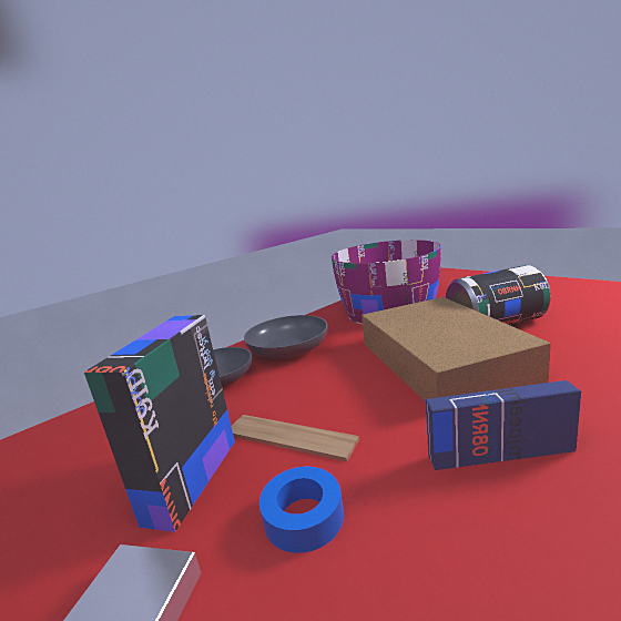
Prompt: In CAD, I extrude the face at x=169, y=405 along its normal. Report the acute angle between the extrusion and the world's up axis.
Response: 90°.

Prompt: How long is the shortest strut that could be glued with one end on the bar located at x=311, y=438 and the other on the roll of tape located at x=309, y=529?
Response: 1.3 in.

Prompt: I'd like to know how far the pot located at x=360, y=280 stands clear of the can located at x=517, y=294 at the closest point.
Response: 1.2 in.

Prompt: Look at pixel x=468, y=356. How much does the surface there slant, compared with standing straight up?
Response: 90°.

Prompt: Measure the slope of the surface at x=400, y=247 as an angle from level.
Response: 88°.

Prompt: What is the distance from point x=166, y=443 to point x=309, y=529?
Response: 4.4 in.

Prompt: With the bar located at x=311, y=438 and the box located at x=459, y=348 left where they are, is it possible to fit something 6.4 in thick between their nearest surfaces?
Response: No.

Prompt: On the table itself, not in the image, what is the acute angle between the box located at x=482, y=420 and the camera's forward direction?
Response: 89°.

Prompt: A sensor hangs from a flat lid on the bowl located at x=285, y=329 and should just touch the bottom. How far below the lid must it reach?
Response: 1.0 in.

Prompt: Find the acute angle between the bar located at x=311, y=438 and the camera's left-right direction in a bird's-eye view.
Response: 27°.

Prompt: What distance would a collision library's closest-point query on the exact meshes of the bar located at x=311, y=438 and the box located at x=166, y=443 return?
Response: 0.3 in.

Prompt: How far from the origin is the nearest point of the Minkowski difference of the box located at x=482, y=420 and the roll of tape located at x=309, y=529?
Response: 3.0 in.

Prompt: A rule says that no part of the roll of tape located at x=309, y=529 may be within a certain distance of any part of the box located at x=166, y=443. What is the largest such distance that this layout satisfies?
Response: 2.4 in.

